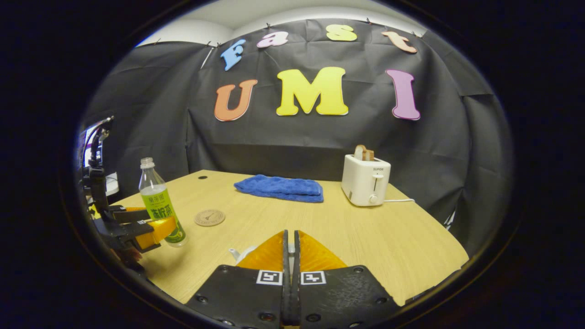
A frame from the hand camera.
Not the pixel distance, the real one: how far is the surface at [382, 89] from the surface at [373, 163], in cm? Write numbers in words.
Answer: forty-four centimetres
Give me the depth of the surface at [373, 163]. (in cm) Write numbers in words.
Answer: forty-one centimetres
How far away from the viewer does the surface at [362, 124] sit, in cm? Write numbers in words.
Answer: fifty-seven centimetres
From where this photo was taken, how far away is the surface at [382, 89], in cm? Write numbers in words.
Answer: forty-nine centimetres
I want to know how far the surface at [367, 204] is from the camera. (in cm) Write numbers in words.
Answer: forty-three centimetres
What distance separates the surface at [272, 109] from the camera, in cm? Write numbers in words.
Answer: sixty-nine centimetres
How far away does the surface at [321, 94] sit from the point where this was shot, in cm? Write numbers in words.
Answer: sixty-one centimetres
